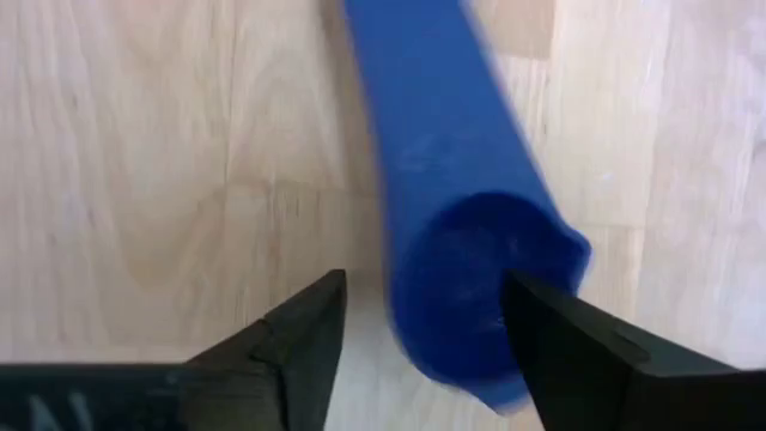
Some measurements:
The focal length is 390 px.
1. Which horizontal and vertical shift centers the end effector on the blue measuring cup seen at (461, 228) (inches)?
Right: 0.4 inches / up: 0.7 inches
